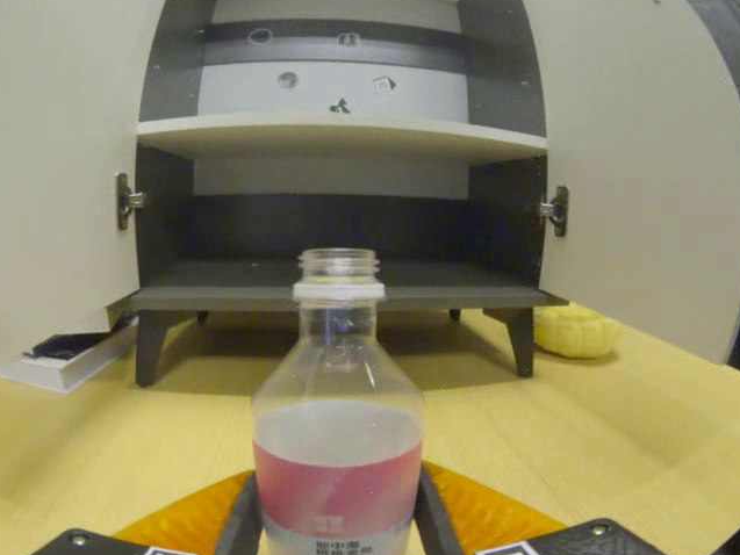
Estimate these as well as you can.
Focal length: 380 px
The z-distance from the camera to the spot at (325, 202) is 576 millimeters.
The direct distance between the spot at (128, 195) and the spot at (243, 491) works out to 331 millimeters.
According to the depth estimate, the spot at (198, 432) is 300 millimeters from the camera.
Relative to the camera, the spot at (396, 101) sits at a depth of 625 millimeters.
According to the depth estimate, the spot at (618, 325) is 475 millimeters from the camera.
